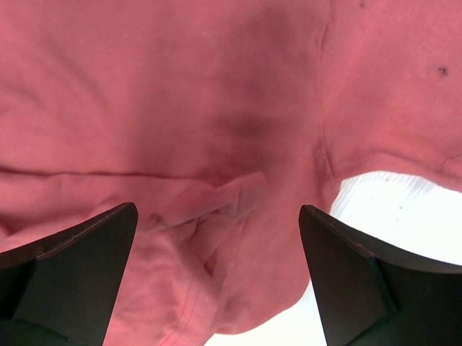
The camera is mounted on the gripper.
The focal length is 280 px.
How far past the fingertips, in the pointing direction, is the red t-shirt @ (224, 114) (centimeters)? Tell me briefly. Approximately 5.8 cm.
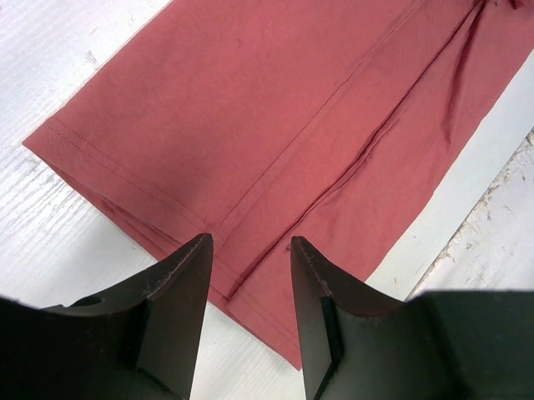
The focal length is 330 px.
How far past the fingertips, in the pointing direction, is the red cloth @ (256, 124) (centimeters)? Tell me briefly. Approximately 12.5 cm.
